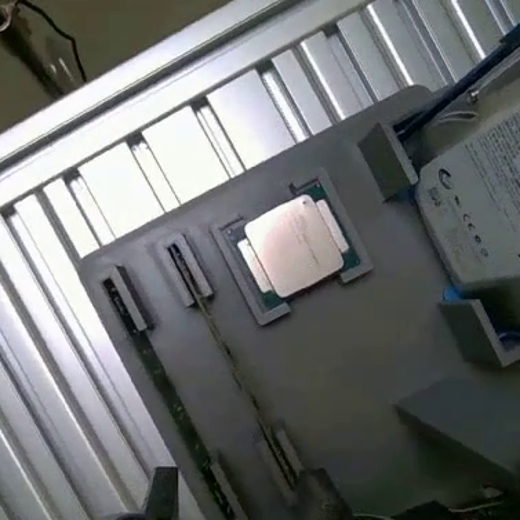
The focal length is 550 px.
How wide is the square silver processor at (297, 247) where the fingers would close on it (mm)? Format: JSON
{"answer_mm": 48}
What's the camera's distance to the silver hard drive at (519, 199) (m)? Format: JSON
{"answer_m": 0.196}
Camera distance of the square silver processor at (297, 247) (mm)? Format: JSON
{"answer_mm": 269}
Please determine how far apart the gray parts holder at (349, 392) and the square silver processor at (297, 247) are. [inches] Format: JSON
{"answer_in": 3.2}
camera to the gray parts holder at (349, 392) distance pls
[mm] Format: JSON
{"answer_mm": 284}
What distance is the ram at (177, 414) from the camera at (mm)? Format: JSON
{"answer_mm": 281}
